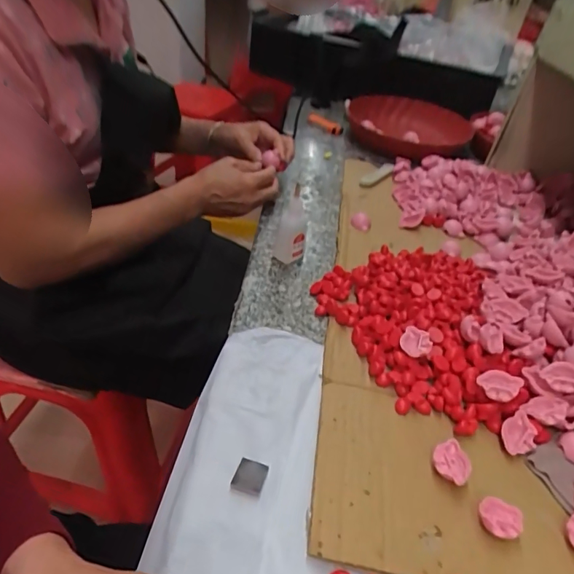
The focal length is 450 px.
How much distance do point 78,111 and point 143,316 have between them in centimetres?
25.3

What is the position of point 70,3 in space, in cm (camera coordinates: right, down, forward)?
(-23.6, -30.8, 49.0)

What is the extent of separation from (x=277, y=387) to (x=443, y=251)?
1.032ft

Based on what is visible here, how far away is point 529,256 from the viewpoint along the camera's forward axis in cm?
55.5

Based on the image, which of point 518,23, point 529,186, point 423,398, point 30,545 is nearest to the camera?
point 30,545

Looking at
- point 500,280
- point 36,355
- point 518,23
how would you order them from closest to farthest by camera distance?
point 500,280 < point 36,355 < point 518,23

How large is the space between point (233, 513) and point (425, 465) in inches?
6.15

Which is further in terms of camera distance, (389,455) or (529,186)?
(529,186)

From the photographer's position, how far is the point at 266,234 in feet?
1.99

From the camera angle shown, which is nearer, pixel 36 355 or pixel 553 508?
pixel 553 508

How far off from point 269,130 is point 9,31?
360 millimetres

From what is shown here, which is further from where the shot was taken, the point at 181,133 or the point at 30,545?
the point at 181,133

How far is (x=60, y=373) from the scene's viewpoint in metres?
0.64

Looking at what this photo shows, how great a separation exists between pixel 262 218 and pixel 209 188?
8.7cm

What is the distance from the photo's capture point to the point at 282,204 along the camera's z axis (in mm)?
672

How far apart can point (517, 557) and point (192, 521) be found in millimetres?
232

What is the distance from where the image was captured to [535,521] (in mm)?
336

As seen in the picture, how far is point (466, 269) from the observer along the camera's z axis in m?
0.56

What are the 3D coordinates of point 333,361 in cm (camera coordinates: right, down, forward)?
(4.5, 7.3, 44.2)

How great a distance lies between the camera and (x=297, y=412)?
39.1 cm

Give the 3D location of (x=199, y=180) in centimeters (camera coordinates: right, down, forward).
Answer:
(-11.4, -13.9, 58.8)

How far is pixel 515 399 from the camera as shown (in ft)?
1.28

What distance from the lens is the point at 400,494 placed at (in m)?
0.34
